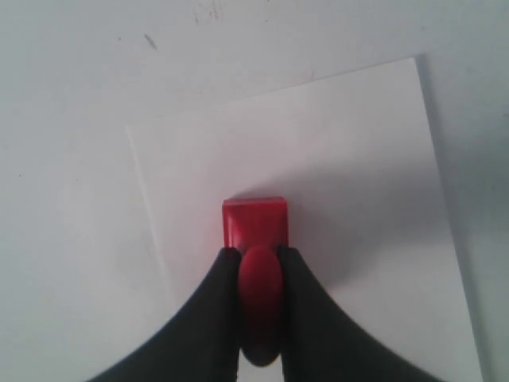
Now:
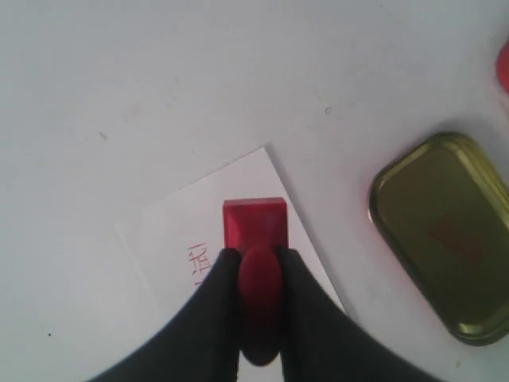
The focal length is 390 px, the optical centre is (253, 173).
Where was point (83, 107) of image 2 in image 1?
out of view
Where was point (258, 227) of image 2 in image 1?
moved
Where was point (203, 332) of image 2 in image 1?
on the gripper
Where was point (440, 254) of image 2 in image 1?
out of view
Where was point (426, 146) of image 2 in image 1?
out of view
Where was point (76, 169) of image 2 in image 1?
[75, 47]
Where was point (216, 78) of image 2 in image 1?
out of view
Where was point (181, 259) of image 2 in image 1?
hidden
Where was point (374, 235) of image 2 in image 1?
out of view
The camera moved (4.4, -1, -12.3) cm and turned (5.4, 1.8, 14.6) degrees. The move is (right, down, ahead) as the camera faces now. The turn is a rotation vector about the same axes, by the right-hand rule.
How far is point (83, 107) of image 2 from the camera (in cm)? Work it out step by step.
Same point in image 1: out of view, so can't triangulate
Estimated depth ≈ 25.1 cm
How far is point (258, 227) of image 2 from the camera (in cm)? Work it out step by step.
Same point in image 1: it moved, so can't triangulate
Estimated depth ≈ 11.5 cm
